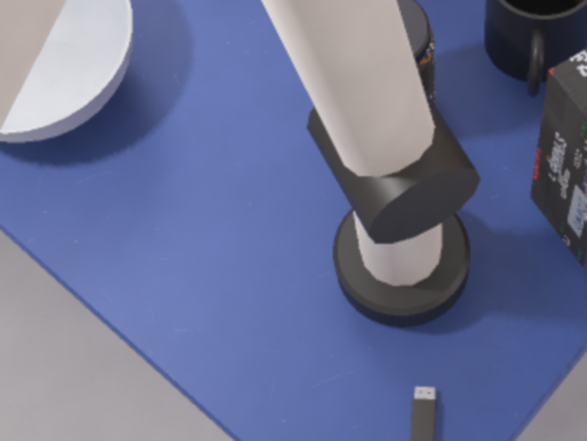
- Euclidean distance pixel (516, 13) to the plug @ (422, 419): 31 cm
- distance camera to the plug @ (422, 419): 85 cm
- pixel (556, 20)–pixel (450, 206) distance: 22 cm
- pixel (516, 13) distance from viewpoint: 87 cm
